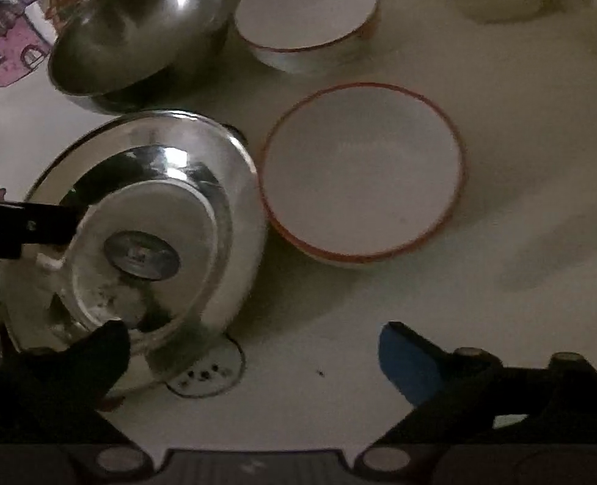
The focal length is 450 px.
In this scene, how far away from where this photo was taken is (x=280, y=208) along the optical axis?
0.184m

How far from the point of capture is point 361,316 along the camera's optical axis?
19.3 centimetres

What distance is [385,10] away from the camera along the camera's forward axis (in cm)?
26.9

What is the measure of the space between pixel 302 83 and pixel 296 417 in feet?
0.600

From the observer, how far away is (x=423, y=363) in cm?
10.8

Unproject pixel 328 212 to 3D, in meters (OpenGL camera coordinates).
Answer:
(0.012, 0.012, -0.186)

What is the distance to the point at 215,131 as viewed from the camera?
0.217 meters

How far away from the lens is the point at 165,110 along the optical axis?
9.18 inches

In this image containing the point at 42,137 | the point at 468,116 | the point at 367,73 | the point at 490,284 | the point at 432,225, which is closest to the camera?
the point at 432,225

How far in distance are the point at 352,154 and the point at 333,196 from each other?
0.025m

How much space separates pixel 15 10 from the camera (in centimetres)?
26.0

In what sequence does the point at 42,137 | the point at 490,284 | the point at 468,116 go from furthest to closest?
the point at 42,137 > the point at 468,116 > the point at 490,284

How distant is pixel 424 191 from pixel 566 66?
14.6 centimetres

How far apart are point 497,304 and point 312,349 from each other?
8.3 cm

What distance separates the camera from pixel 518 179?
203mm

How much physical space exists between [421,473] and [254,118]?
0.744 ft

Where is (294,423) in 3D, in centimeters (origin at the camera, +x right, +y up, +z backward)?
(-0.1, -7.5, -17.9)

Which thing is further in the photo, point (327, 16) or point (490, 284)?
point (327, 16)

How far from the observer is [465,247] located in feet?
0.642

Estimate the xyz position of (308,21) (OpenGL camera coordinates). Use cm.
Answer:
(0.9, 13.6, -25.5)

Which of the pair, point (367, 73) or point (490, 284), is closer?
point (490, 284)

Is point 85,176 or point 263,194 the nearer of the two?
point 263,194

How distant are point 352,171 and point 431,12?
0.147 m
